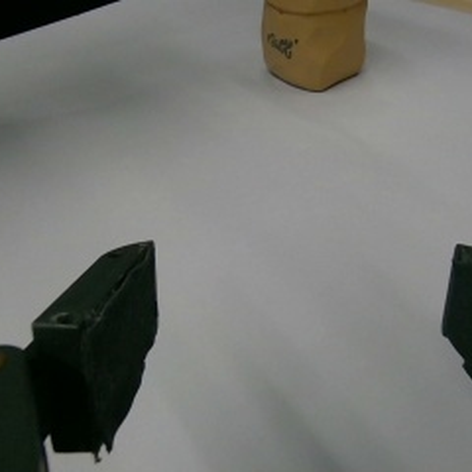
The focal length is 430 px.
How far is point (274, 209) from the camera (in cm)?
24.5
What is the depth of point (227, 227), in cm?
24.0
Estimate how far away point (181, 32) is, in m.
0.456
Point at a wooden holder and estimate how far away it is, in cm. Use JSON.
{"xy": [313, 38], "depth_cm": 30.2}
